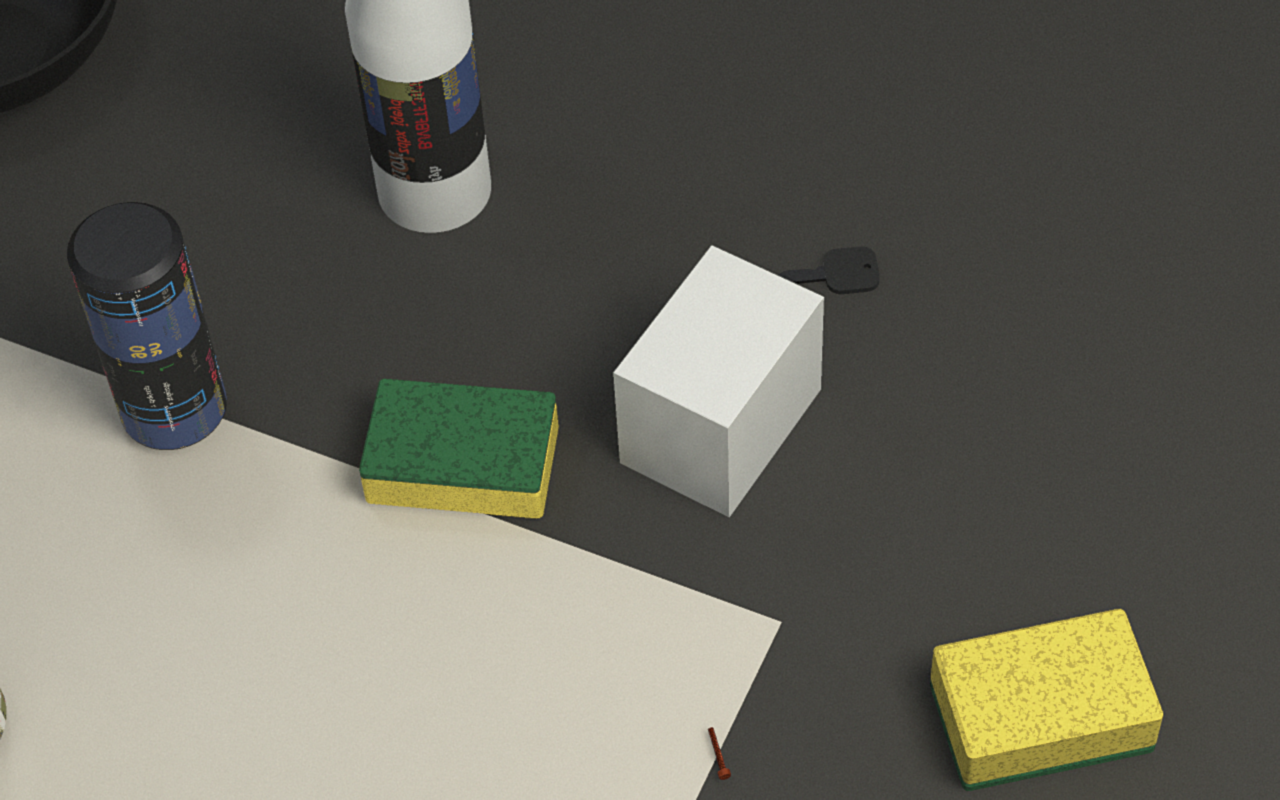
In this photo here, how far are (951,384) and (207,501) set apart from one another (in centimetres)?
37.0

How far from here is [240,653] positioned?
124.3cm

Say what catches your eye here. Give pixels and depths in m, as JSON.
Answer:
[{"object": "sponge", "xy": [1045, 699], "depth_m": 1.176}, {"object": "can", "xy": [148, 324], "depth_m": 1.227}]

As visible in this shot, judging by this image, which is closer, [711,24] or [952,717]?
[952,717]

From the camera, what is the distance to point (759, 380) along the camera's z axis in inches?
48.51

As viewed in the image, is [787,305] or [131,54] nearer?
[787,305]

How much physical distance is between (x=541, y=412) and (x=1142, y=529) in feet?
0.958

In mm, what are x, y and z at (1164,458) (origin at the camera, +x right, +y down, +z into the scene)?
(254, 28, 1289)

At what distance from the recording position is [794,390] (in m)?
1.283

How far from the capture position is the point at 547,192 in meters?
1.402

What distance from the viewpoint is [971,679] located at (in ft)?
3.882

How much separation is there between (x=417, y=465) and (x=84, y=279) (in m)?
0.179

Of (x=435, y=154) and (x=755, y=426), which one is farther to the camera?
(x=435, y=154)

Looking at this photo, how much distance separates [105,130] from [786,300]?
41.2 centimetres

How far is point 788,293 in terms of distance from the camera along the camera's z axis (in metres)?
1.261

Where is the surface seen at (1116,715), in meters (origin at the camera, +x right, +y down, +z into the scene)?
(0.209, 0.139, 1.170)

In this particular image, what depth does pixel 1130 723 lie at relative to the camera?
116.9 cm

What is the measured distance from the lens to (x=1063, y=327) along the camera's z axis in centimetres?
133.8
